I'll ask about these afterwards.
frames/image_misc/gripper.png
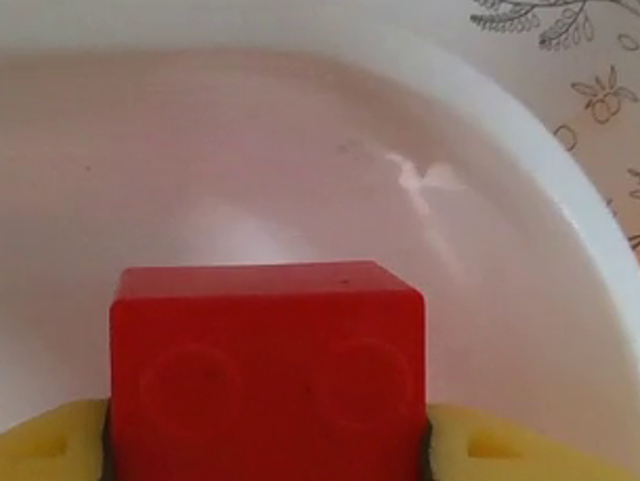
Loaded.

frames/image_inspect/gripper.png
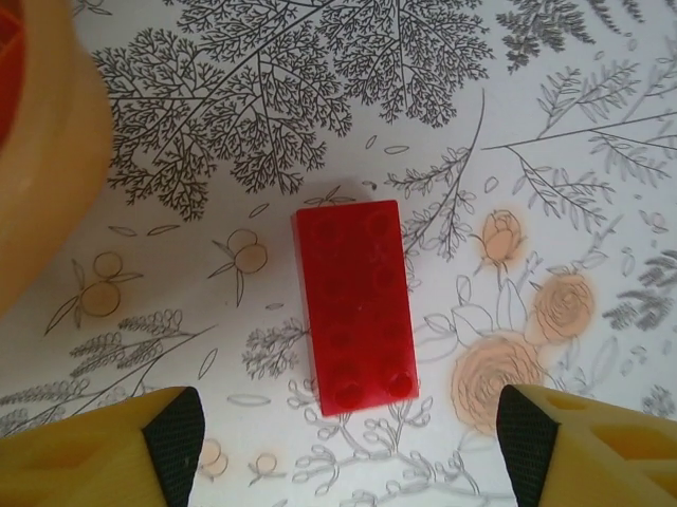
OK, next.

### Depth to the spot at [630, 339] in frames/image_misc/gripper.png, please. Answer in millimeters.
91

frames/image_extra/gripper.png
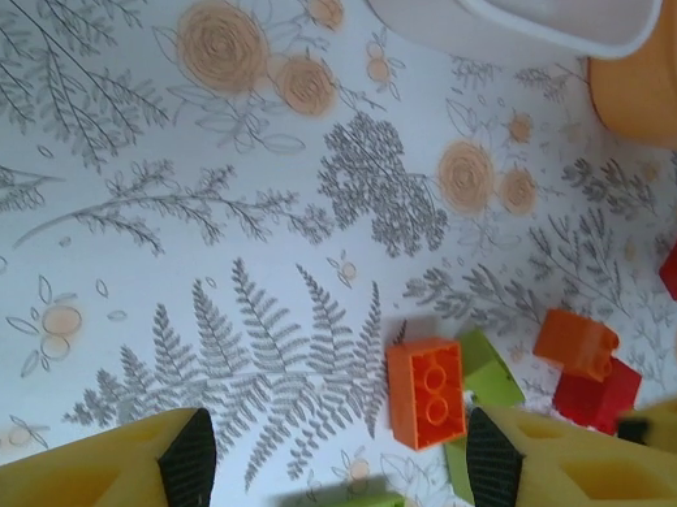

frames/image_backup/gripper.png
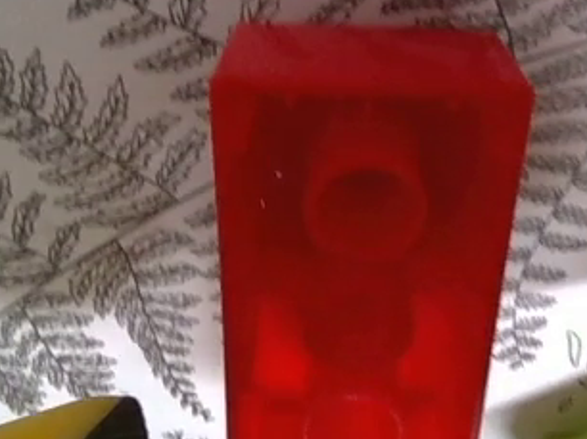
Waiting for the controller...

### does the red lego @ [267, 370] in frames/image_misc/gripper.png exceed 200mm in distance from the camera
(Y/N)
N.

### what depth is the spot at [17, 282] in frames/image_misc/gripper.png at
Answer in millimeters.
114

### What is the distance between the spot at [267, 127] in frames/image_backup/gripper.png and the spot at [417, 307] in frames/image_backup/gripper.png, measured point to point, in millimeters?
28

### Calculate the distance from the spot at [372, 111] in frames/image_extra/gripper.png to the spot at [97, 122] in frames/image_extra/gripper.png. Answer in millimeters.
128

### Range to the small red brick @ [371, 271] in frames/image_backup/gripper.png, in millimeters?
84

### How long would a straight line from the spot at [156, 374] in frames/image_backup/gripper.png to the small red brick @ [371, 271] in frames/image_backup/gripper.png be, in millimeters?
52

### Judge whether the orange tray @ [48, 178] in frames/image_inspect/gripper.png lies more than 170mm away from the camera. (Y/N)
N.

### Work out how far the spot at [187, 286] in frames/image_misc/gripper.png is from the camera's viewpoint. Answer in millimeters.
85

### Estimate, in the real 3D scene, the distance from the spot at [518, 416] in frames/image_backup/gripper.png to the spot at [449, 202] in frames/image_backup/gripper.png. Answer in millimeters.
61

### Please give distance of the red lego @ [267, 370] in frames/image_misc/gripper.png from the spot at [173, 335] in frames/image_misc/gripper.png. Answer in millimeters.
10

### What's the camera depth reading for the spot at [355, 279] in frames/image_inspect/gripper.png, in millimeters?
124

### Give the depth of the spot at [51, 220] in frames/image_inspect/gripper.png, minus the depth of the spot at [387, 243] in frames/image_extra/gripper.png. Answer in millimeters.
-164

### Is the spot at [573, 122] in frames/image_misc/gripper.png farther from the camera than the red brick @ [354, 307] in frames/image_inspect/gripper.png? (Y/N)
Y.

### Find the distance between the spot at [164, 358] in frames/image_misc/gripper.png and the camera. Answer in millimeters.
80

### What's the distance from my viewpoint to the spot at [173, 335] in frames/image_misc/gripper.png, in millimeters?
80

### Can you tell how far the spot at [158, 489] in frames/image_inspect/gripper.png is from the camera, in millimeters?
74

